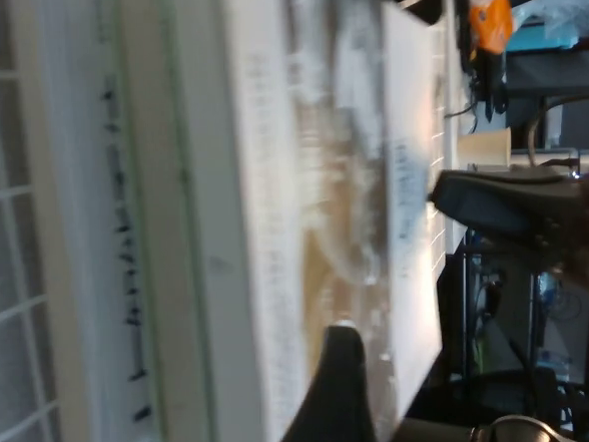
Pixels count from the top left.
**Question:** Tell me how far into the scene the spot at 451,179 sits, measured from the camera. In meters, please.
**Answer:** 0.358 m

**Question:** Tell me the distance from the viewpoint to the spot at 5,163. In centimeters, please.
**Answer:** 18.0 cm

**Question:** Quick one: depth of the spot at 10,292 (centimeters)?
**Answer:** 18.1 cm

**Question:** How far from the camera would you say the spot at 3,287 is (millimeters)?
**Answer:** 179 mm

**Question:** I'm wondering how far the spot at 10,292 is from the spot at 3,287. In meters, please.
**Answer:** 0.003 m

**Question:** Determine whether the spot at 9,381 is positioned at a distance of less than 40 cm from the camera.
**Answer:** Yes

